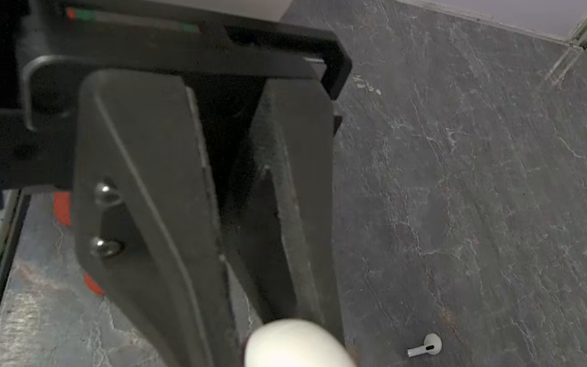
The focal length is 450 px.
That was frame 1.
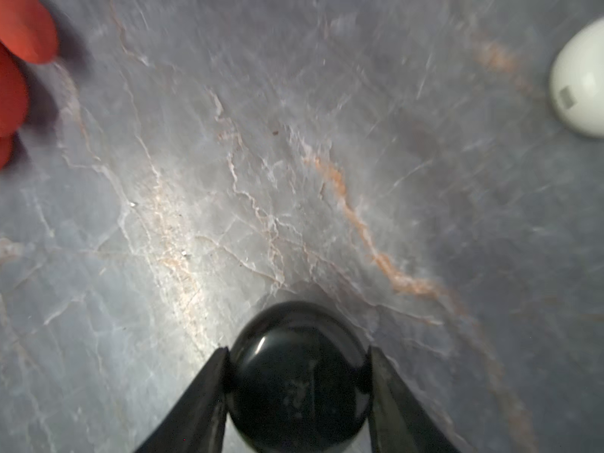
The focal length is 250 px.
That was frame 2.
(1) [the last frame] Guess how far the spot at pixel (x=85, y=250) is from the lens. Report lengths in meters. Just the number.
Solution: 0.121
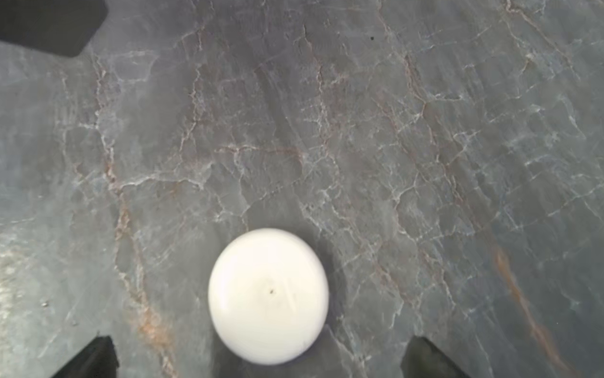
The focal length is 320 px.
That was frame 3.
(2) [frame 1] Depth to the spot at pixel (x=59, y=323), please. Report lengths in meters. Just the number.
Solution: 0.358
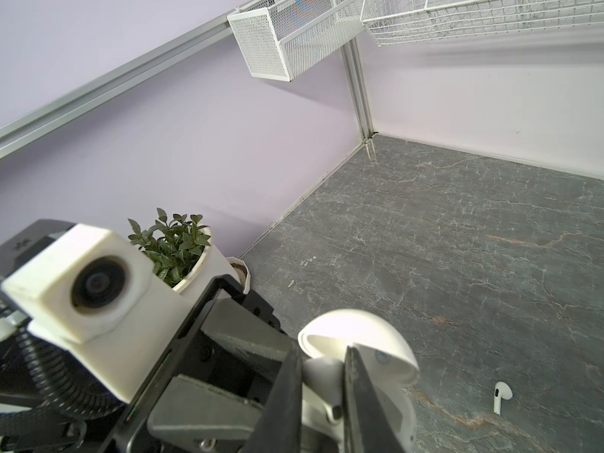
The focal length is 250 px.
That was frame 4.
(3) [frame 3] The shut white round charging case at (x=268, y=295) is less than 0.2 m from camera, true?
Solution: Yes
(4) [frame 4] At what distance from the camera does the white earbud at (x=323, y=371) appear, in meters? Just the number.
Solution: 0.097
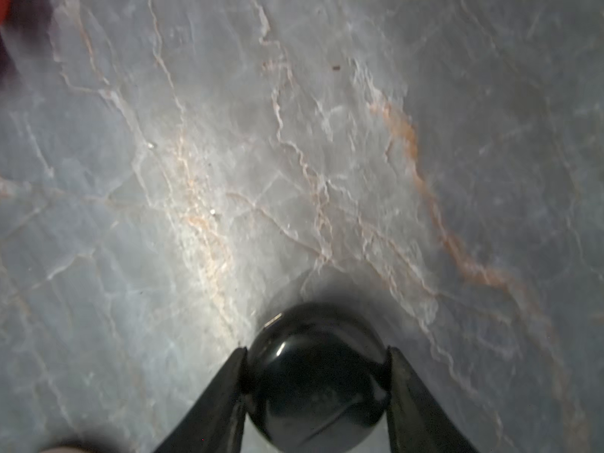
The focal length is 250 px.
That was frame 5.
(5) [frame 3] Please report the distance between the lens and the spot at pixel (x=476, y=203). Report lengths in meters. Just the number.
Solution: 0.184
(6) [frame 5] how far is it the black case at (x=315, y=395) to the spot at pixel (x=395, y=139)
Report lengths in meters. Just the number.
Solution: 0.088
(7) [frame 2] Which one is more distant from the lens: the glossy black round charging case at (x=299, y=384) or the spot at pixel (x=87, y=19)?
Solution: spot at pixel (x=87, y=19)
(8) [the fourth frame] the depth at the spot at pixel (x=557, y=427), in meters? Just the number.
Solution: 0.255
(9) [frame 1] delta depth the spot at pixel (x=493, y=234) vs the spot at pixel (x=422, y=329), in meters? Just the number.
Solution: 0.062
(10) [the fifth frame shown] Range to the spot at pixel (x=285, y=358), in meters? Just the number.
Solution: 0.080
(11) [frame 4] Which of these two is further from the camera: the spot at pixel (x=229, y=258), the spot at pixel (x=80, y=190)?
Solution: spot at pixel (x=229, y=258)
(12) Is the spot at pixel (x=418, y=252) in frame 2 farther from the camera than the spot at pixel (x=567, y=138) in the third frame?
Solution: No
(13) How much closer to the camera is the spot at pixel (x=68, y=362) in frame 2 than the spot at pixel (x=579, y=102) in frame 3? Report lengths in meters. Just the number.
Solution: 0.098
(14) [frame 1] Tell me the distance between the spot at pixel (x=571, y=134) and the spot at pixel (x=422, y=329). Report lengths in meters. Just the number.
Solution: 0.364
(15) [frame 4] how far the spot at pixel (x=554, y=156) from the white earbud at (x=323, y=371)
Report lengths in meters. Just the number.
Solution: 0.619
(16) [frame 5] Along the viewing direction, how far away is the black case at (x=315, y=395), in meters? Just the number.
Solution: 0.079
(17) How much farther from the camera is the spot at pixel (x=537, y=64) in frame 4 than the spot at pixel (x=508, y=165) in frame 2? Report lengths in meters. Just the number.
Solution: 0.270
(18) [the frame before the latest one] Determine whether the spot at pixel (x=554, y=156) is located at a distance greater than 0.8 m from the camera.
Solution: No
